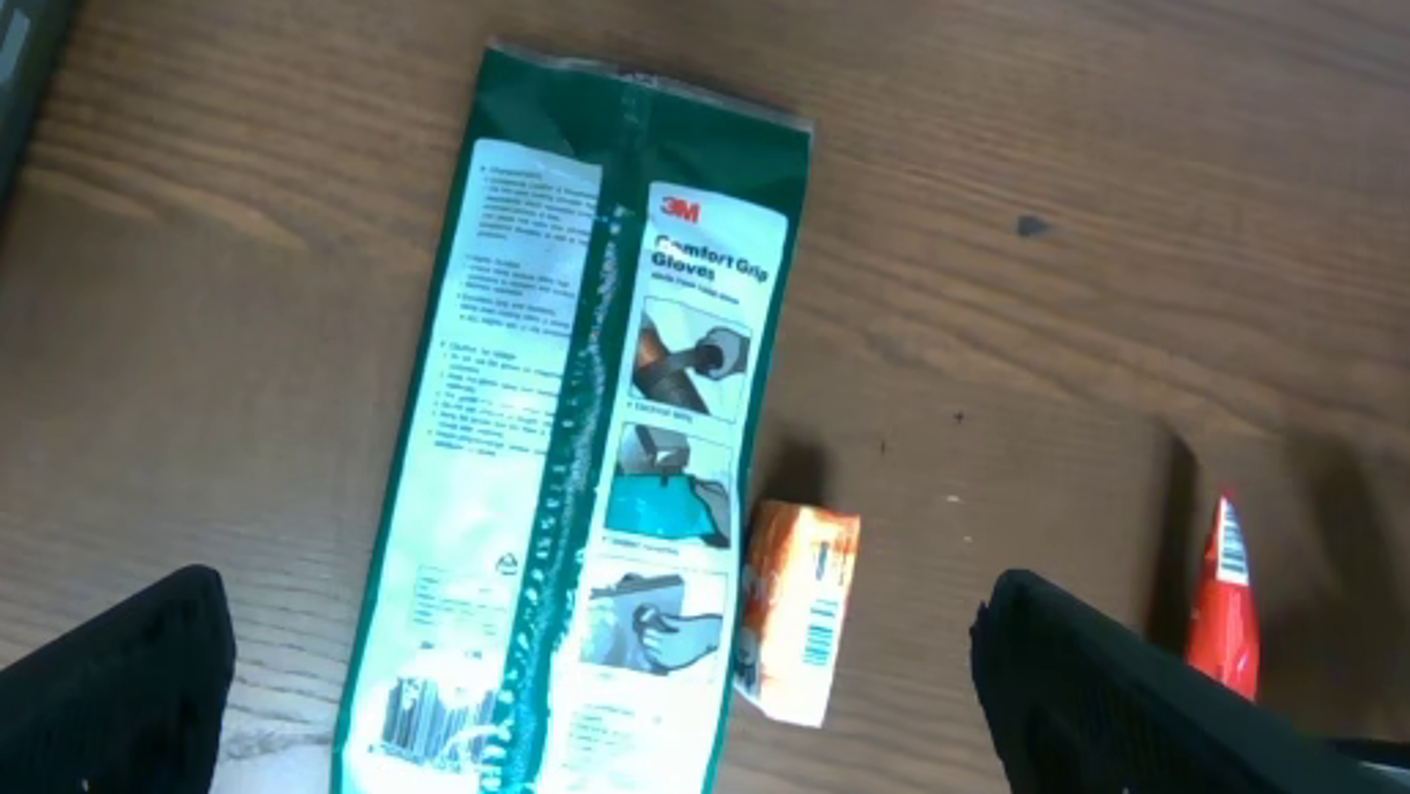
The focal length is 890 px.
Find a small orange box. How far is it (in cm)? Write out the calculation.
Position in the image: (800, 562)
Edges: (772, 716), (810, 506)
Span in pixels = √((810 − 772)² + (716 − 506)²) = 213 px
Actual span ≈ 7.4 cm
Distance = focal length × actual span / span in pixels = 890 × 7.4 / 213 = 30.9 cm
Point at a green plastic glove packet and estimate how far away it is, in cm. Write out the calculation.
Position in the image: (540, 669)
Edges: (406, 417), (746, 476)
Span in pixels = √((746 − 406)² + (476 − 417)²) = 345 px
Actual span ≈ 12.9 cm
Distance = focal length × actual span / span in pixels = 890 × 12.9 / 345 = 33.3 cm
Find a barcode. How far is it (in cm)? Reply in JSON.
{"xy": [1233, 559], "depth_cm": 35.9}
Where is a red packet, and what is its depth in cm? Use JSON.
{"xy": [1222, 631], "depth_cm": 35.2}
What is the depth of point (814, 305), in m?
0.390
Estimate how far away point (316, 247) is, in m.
0.366
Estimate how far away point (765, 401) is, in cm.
38.0
